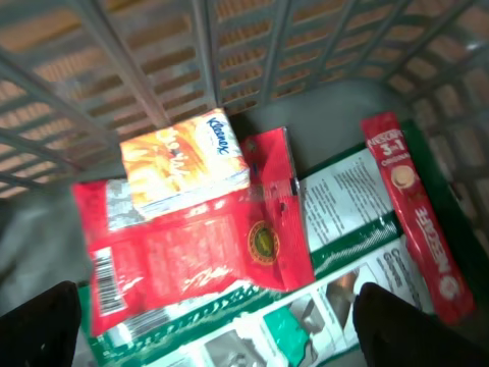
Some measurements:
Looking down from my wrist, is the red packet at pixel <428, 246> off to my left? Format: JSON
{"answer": false}
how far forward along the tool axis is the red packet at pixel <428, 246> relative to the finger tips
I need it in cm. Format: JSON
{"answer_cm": 12.5}
